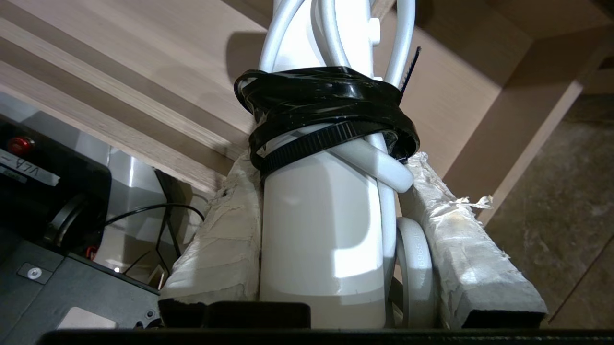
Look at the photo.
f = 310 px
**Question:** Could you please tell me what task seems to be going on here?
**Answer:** The gripper seems to be picking up or putting away a white corded appliance.

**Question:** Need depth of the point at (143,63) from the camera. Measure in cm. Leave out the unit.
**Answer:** 40.8

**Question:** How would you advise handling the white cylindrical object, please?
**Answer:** Grip its smooth body firmly, without snagging the cord.

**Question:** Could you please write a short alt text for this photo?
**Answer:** A gripper with tape-wrapped fingers is around a white cylindrical object bundled with a pale cord, near light wooden furniture.

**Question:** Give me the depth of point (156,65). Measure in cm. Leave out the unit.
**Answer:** 41.1

